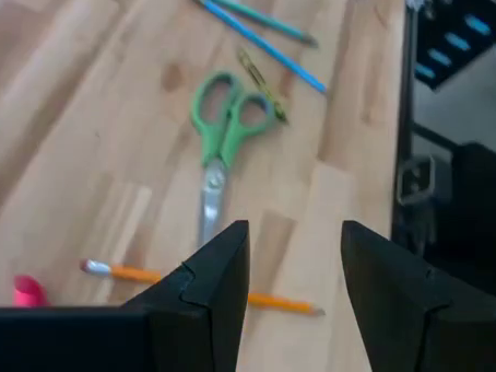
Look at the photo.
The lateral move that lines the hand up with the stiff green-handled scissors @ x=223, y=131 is 2.0 inches left.
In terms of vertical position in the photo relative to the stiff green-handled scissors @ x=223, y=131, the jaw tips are further down.
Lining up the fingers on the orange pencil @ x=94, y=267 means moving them 5.2 inches left and 3.4 inches down.
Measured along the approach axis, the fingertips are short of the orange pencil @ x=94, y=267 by 4.4 inches.
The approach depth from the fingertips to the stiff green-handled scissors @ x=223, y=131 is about 8.6 inches.
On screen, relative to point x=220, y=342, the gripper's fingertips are higher.
